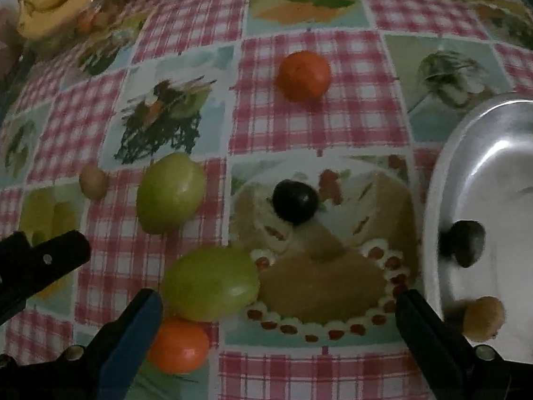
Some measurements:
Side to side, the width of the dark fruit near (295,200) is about 2.6 centimetres.
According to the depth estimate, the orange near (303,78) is 17.3 centimetres from the camera.
